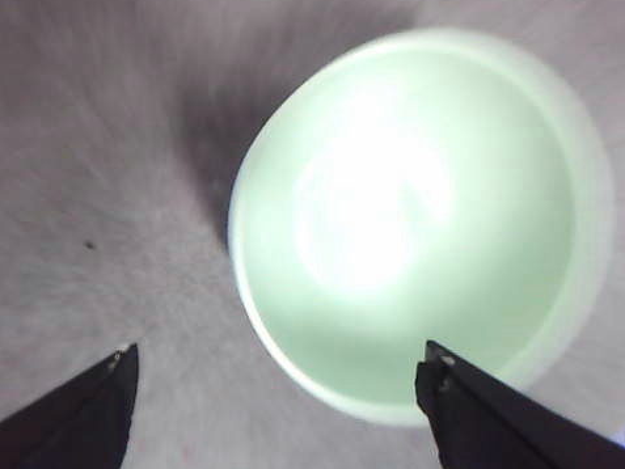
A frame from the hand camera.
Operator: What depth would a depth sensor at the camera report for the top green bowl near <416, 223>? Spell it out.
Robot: thirty centimetres
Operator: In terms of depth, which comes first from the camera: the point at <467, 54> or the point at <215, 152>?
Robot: the point at <467, 54>
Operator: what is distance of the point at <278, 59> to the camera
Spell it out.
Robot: twenty-nine centimetres
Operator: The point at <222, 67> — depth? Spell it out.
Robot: twenty-eight centimetres
